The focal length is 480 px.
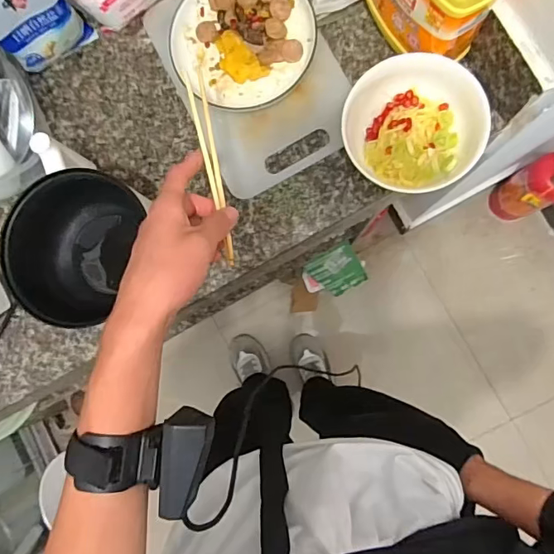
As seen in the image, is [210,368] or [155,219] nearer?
[155,219]

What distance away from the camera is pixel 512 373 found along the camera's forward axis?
1442 mm

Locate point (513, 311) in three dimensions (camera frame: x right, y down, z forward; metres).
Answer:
(0.691, 0.100, 1.434)

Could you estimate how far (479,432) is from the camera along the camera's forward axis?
1471 mm

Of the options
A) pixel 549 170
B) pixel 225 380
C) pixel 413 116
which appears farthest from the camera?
pixel 225 380

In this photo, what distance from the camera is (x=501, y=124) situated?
2.007 ft

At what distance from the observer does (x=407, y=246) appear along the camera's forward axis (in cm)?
148.2

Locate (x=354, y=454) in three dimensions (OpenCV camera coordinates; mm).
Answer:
(79, 182, 502)

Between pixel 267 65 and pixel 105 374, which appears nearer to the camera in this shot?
pixel 105 374

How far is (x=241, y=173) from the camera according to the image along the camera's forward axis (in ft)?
2.022

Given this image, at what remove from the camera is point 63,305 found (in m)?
0.593

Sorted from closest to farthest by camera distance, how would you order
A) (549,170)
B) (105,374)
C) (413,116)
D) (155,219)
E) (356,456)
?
(105,374), (155,219), (356,456), (413,116), (549,170)

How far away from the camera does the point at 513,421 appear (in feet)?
4.697

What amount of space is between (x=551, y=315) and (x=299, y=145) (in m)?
1.148

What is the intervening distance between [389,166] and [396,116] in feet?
0.212

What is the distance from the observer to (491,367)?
4.701 feet

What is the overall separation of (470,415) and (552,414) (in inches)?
9.01

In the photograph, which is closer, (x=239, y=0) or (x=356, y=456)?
(x=356, y=456)

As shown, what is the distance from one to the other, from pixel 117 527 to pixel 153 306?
147 millimetres

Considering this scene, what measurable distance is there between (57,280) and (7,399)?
0.645 feet

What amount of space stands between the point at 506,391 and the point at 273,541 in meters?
1.206

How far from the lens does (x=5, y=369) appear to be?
641 millimetres

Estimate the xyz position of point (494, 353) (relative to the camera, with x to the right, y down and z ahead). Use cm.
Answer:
(63.7, 22.2, 143.6)
